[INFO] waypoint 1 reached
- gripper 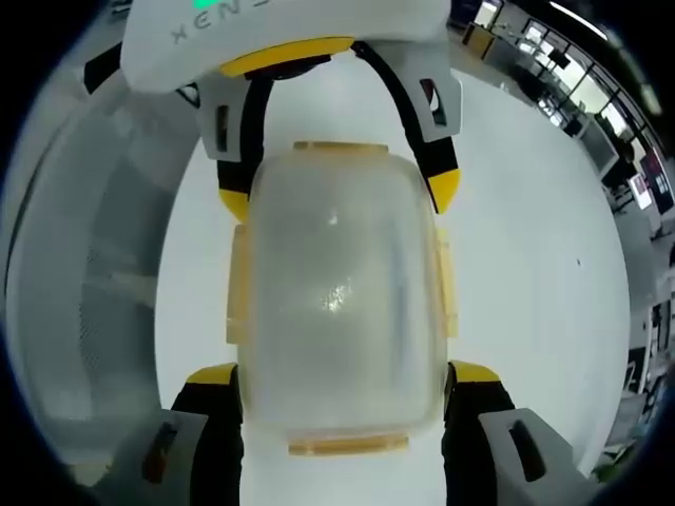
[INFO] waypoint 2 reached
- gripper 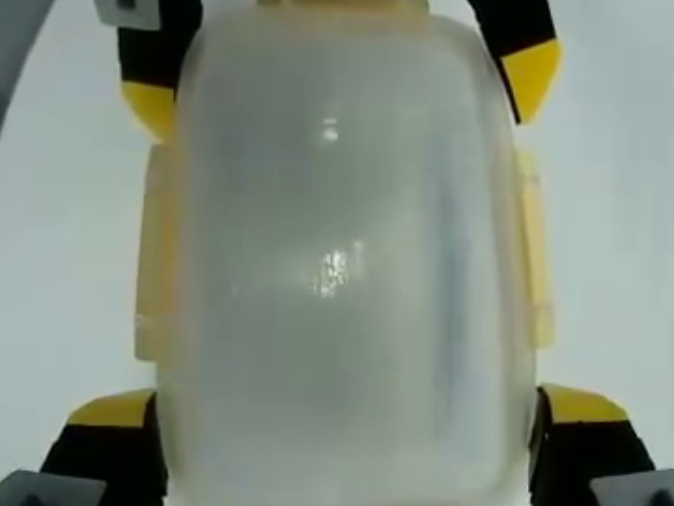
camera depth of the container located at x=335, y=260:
11 centimetres
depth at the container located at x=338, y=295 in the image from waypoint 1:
12 centimetres
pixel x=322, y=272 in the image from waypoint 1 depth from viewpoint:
12 centimetres
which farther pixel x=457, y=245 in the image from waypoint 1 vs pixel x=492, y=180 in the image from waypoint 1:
pixel x=492, y=180 in the image from waypoint 1
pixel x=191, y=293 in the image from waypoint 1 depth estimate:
17 centimetres
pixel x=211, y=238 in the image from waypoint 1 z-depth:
18 centimetres
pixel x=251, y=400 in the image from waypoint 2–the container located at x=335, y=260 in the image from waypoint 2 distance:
5 centimetres
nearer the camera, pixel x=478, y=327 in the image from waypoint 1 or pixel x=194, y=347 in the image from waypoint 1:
pixel x=194, y=347 in the image from waypoint 1
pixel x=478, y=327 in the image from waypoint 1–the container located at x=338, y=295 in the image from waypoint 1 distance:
15 centimetres
